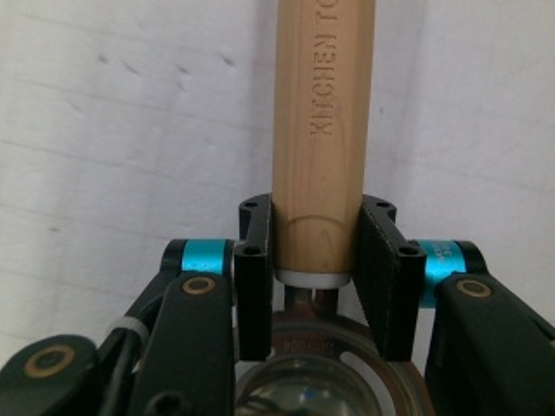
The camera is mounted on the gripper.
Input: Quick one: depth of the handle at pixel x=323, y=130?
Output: 7.6 cm
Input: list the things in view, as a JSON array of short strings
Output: ["wooden handle", "round metal tool head", "black gripper jaws and linkages", "teal metallic collars", "white surface"]
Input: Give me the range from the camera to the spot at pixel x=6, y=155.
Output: 11.6 cm
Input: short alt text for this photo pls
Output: Gripper holding a wooden-handled kitchen tool
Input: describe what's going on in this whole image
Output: A black two-jaw gripper with teal collars is closed around a light wooden handle engraved with lettering. A shiny round metal part is attached to the handle's end and sits partly out of frame at the bottom. The background is a pale, lightly marked surface with faint lines.
